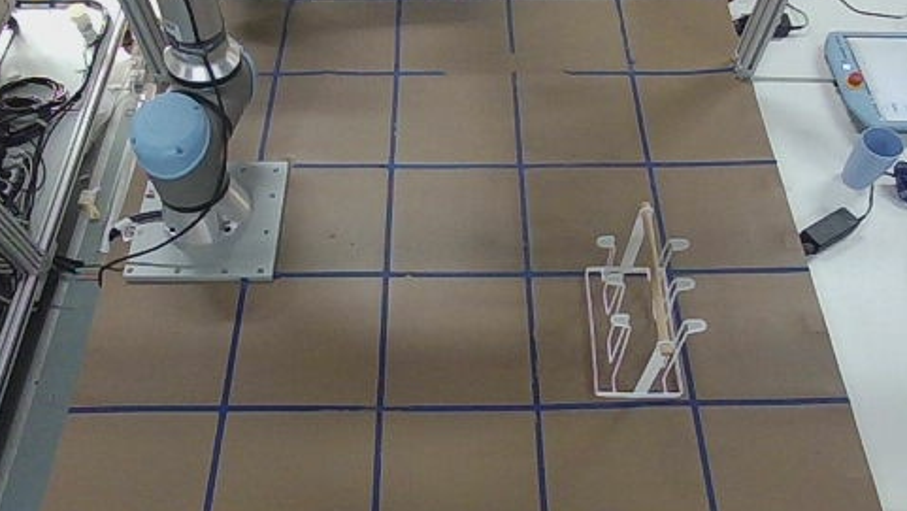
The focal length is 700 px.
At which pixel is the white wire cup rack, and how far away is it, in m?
(638, 336), 1.113 m
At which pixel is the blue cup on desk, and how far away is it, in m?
(877, 148), 1.303 m
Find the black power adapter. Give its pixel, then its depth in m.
(834, 225), 1.291 m
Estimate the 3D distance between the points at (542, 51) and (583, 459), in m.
0.867
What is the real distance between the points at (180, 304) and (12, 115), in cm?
155.3
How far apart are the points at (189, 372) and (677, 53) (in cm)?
113.8
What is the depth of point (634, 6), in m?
1.517
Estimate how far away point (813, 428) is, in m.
1.038
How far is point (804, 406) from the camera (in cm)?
105.7
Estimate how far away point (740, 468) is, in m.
1.008
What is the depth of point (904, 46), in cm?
152.5
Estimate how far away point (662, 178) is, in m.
1.276
